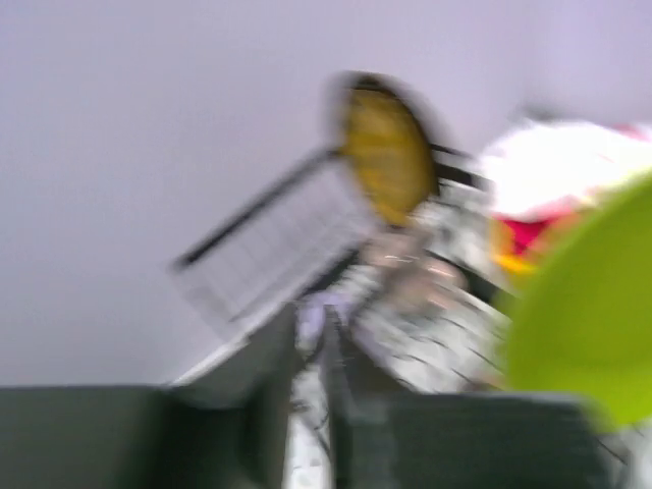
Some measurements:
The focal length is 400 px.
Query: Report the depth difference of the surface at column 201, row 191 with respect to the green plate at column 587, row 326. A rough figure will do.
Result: Approx. 28 centimeters
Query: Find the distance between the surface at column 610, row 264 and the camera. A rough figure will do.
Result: Approx. 20 centimeters
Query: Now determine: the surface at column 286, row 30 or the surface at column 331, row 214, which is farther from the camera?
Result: The surface at column 331, row 214
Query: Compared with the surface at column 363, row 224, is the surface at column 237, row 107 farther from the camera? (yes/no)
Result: No
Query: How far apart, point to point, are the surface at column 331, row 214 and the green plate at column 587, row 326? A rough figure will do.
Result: Approx. 45 centimeters
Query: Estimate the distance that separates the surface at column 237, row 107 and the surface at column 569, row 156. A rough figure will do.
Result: Approx. 50 centimeters
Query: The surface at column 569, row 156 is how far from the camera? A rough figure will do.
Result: Approx. 61 centimeters
